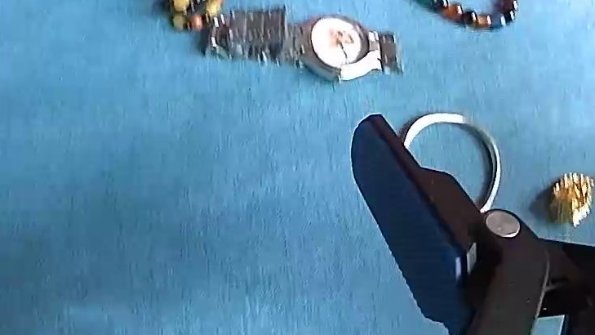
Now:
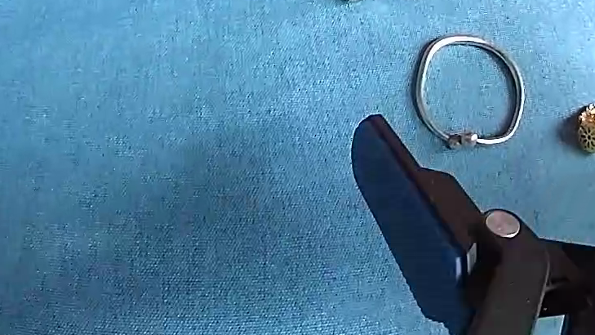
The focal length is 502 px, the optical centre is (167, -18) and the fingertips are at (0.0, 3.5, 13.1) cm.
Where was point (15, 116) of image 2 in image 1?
[11, 188]
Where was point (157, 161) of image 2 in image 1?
[145, 240]
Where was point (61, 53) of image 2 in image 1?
[55, 129]
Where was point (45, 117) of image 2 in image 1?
[38, 187]
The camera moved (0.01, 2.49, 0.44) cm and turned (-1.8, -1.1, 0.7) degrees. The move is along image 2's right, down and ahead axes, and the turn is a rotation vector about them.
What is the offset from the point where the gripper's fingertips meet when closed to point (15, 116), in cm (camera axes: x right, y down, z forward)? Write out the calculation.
Same point in image 1: (11, 188)
Lens distortion: too large to triangulate
Depth ≈ 15.9 cm
Right of the camera ≈ -5.1 cm
Down from the camera ≈ 4.5 cm
From the fingertips = (right, down, depth) - fingertips = (-5.1, 4.5, 15.9) - (0.0, 3.5, 13.1) = (-5.1, 1.0, 2.8) cm
Would closing now pinch that exact spot? no
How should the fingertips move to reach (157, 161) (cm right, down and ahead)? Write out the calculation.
Same point in image 1: (145, 240)
Lens distortion: too large to triangulate
Depth ≈ 14.8 cm
Right of the camera ≈ -0.3 cm
Down from the camera ≈ 5.5 cm
From the fingertips = (right, down, depth) - fingertips = (-0.3, 5.5, 14.8) - (0.0, 3.5, 13.1) = (-0.3, 2.0, 1.7) cm
Would closing now pinch that exact spot? no
